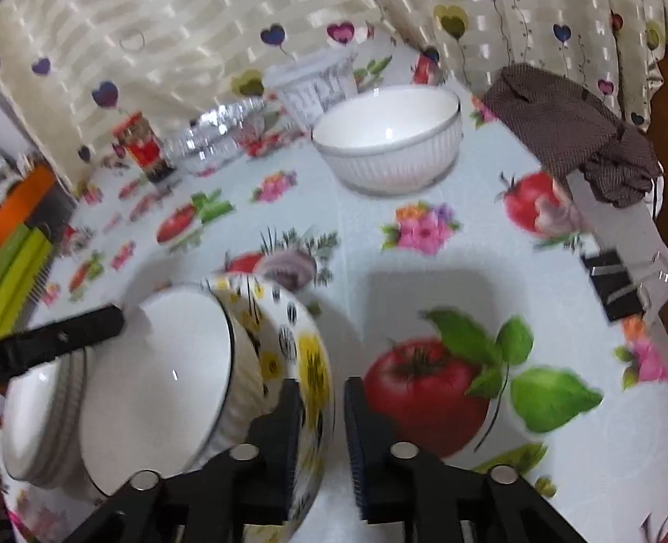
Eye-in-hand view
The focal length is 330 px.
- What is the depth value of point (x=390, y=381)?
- 166 mm
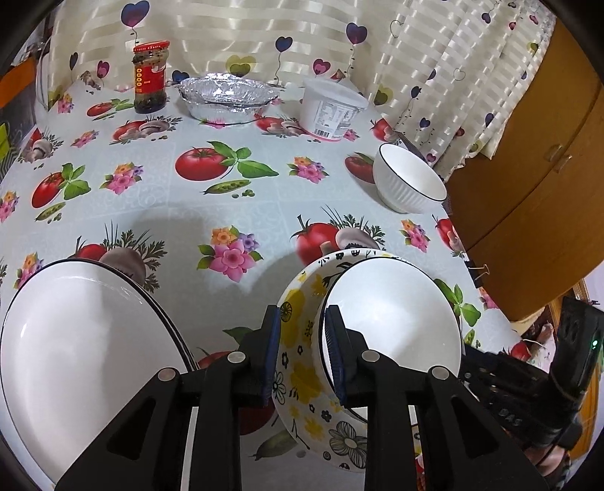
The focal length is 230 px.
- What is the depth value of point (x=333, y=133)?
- 358 mm
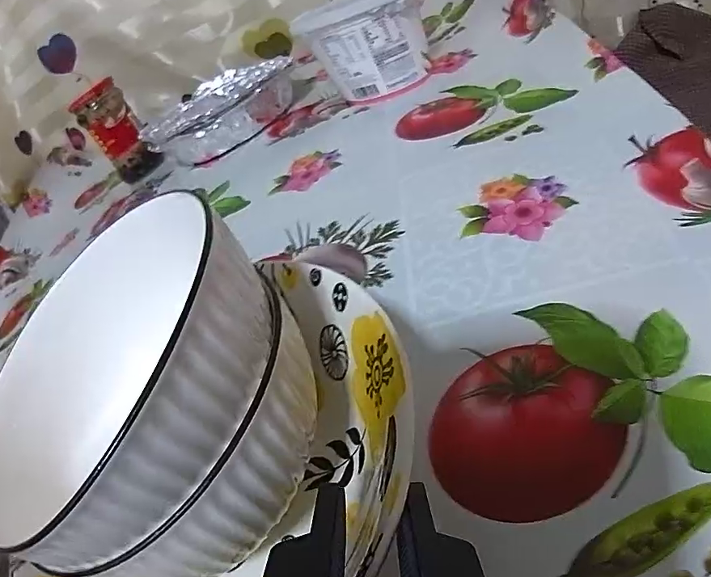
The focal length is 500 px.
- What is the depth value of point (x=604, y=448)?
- 137 mm
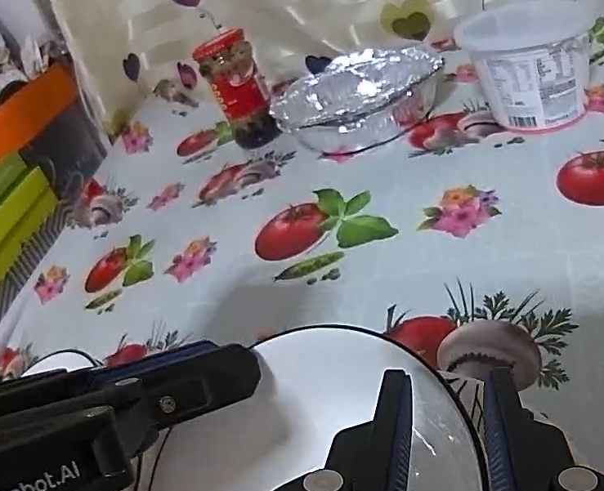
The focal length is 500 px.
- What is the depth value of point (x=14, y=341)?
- 532 mm
